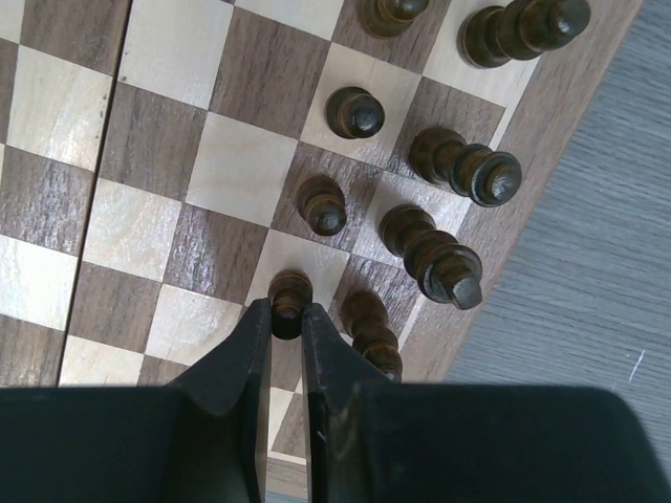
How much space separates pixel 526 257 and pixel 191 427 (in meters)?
0.181

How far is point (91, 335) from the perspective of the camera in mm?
159

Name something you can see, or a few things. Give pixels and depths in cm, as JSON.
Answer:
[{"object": "board", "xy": [158, 136], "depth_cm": 13.9}, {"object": "dark pawn", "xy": [289, 291], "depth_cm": 15.3}]

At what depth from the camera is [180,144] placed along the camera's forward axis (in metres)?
0.140

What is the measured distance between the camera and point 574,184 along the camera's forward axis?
188 mm

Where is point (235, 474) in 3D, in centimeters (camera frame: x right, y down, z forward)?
(-1.4, 3.0, 6.0)

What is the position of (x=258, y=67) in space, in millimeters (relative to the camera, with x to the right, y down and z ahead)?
(-23, -56, 136)

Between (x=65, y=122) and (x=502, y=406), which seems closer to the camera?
(x=502, y=406)

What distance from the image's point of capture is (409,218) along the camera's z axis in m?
0.147

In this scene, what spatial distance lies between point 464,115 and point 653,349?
155mm

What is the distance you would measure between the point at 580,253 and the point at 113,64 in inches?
7.50

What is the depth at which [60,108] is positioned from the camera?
0.132 meters

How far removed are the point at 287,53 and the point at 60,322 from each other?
12.2 cm

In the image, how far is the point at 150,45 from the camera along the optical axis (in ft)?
0.426

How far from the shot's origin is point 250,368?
8.8 centimetres

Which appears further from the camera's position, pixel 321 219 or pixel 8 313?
pixel 8 313

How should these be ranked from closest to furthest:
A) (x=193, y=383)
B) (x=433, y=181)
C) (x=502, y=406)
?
(x=502, y=406)
(x=193, y=383)
(x=433, y=181)

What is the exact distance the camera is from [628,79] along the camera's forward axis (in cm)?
17.7
